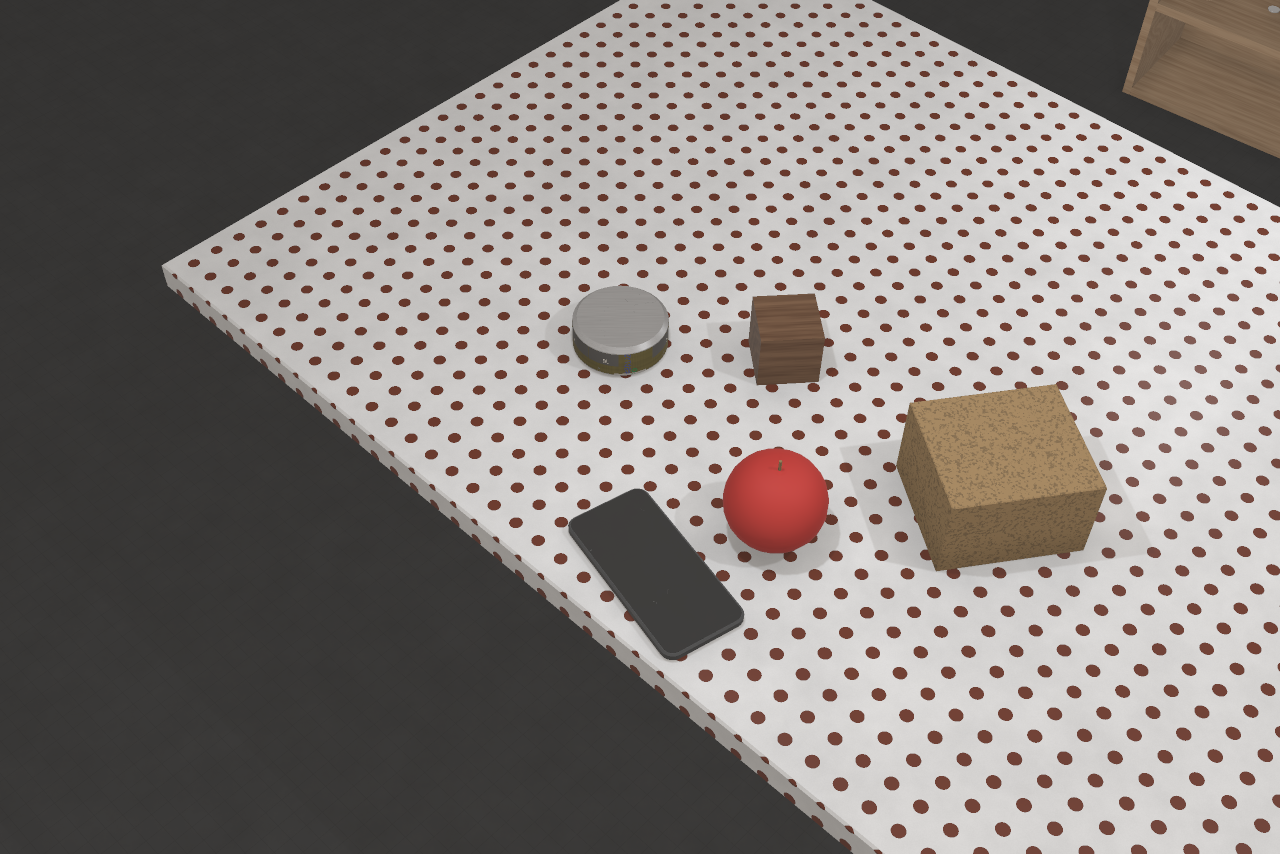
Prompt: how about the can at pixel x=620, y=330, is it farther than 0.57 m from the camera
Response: yes

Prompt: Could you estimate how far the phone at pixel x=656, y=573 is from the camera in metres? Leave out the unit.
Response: 1.20

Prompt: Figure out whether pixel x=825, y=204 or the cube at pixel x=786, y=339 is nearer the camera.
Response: cube at pixel x=786, y=339

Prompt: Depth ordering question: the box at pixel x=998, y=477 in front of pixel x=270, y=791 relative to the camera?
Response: yes

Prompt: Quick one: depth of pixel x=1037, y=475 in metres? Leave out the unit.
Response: 1.17

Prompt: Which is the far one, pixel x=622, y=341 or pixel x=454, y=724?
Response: pixel x=454, y=724

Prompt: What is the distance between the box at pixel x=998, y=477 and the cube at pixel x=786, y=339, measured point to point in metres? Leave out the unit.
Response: 0.23

